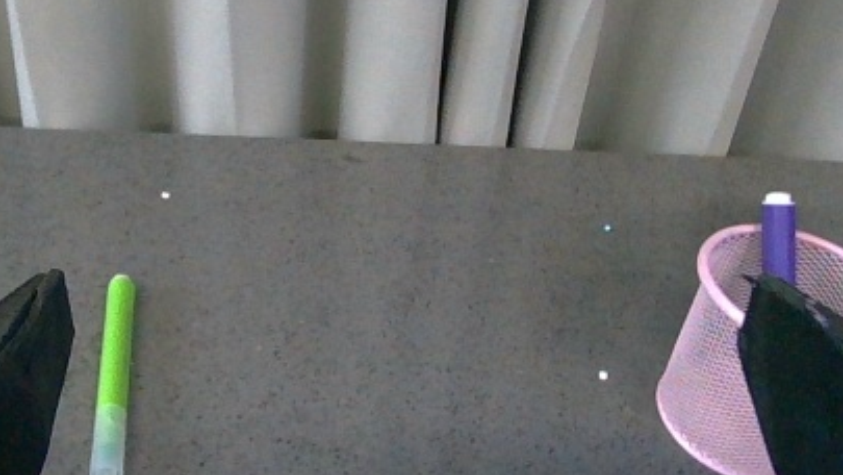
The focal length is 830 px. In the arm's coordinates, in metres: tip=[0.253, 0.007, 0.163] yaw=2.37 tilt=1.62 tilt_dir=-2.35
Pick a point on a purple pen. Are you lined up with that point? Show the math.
Purple pen: at (777, 205)
Spot straight below the gripper: below the picture
Error right in the picture ≈ 0.218 m
Error up in the picture ≈ 0.259 m
Picture right, in the arm's axes = (cos(yaw), sin(yaw)) = (cos(2.37), sin(2.37)) = (-0.717, 0.697)
Picture up, in the arm's axes = (-sin(yaw), cos(yaw)) = (-0.697, -0.717)
Move = error right × picture right + error up × picture up = 0.218 × (-0.717, 0.697) + 0.259 × (-0.697, -0.717) = (-0.337, -0.034) m
New position = tip + move = (0.253, 0.007) + (-0.337, -0.034) = (-0.084, -0.027) m
Length of the move = √((-0.337)² + (-0.034)²) = 0.339 m
Lined up (within 0.02 m)? 0.339 ≥ 0.02, so no
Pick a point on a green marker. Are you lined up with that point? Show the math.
Green marker: at (117, 344)
Spot straight below the gripper: below the picture
Error right in the picture ≈ -0.112 m
Error up in the picture ≈ 0.269 m
Picture right, in the arm's axes = (cos(yaw), sin(yaw)) = (cos(2.37), sin(2.37)) = (-0.717, 0.697)
Picture up, in the arm's axes = (-sin(yaw), cos(yaw)) = (-0.697, -0.717)
Move = error right × picture right + error up × picture up = -0.112 × (-0.717, 0.697) + 0.269 × (-0.697, -0.717) = (-0.107, -0.271) m
New position = tip + move = (0.253, 0.007) + (-0.107, -0.271) = (0.146, -0.264) m
Length of the move = √((-0.107)² + (-0.271)²) = 0.291 m
Lined up (within 0.02 m)? 0.291 ≥ 0.02, so no
